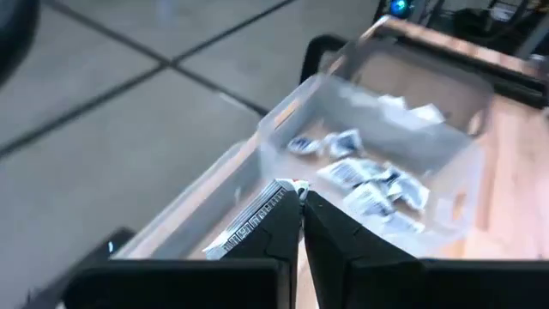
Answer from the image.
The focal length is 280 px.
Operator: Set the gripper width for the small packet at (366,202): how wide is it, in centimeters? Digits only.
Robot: 3.8
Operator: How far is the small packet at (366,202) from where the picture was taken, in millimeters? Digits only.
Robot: 304
